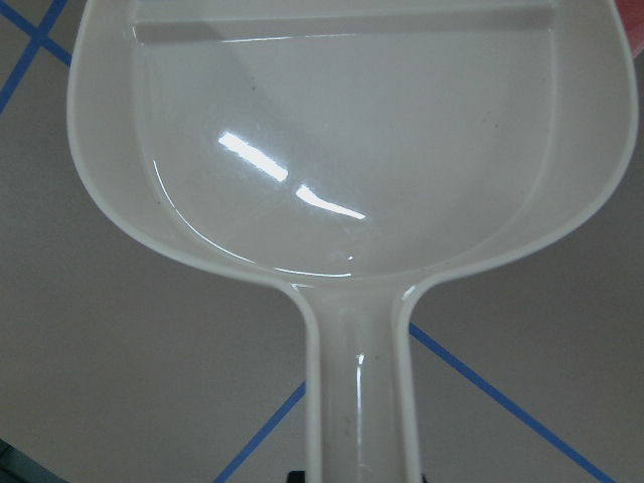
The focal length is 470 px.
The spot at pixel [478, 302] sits 0.458 metres from the camera.
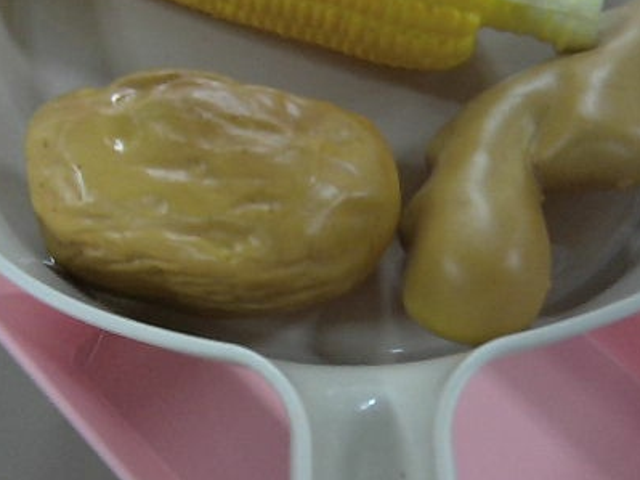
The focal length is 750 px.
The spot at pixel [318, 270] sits 0.170 metres from the camera.
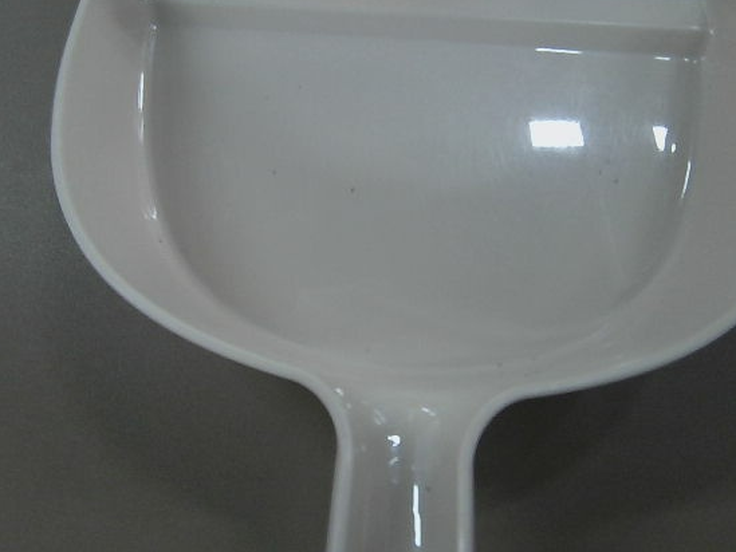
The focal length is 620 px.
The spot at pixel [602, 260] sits 0.216 metres from the camera.
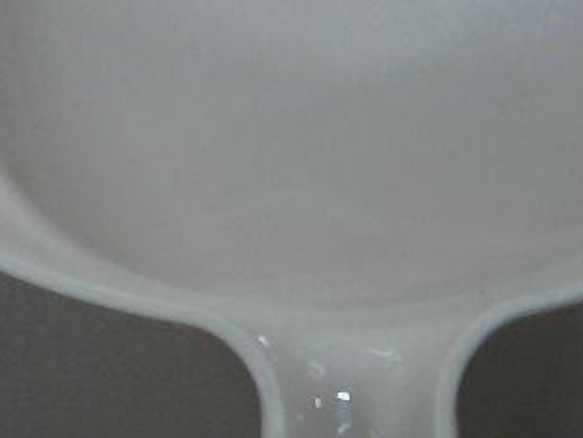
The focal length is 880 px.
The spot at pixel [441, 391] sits 0.158 metres from the camera.
